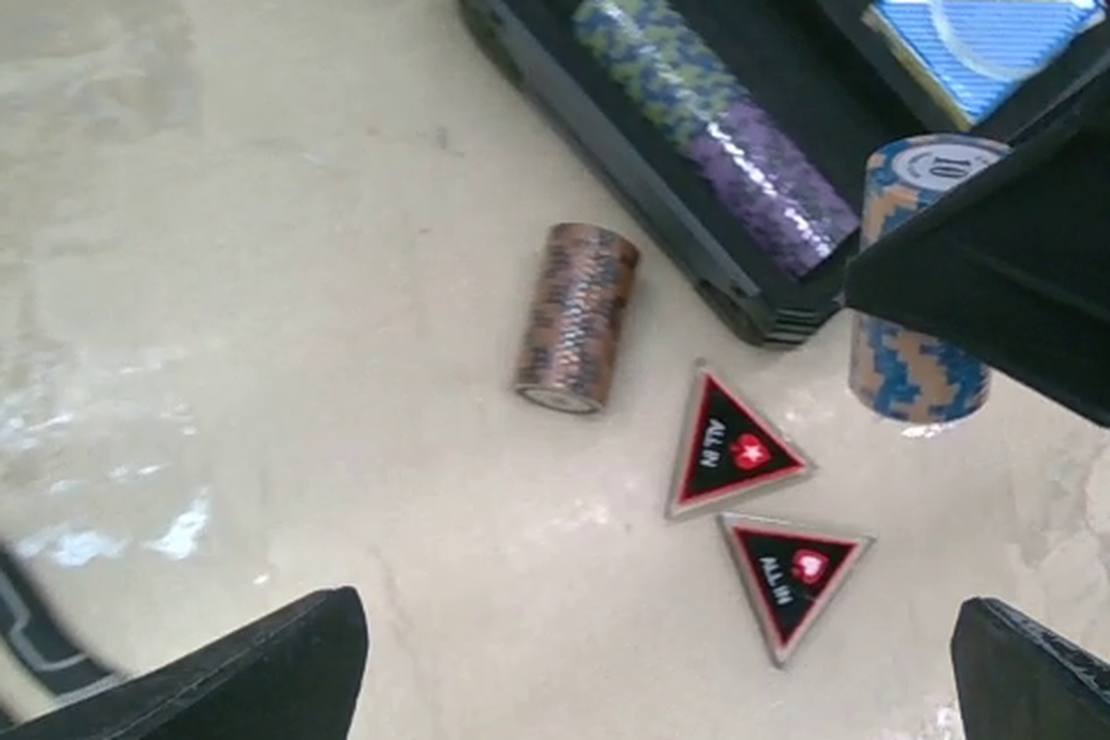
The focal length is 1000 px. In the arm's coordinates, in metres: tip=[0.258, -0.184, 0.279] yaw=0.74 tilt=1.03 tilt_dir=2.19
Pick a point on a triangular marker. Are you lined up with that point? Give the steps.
Triangular marker: at (791, 559)
Spot straight below the gripper: (551, 622)
Offset right in the image ≈ 0.101 m
Offset up in the image ≈ 0.028 m
Image right, in the arm's axes = (cos(yaw), sin(yaw)) = (cos(0.74), sin(0.74)) = (0.738, 0.674)
Image up, in the arm's axes = (-sin(yaw), cos(yaw)) = (-0.674, 0.738)
Move = offset right × image right + offset up × image up = 0.101 × (0.738, 0.674) + 0.028 × (-0.674, 0.738) = (0.056, 0.089) m
New position = tip + move = (0.258, -0.184) + (0.056, 0.089) = (0.314, -0.095) m
Distance to move = √(0.056² + 0.089²) = 0.105 m
Lined up (within 0.02 m)? 0.105 ≥ 0.02, so no
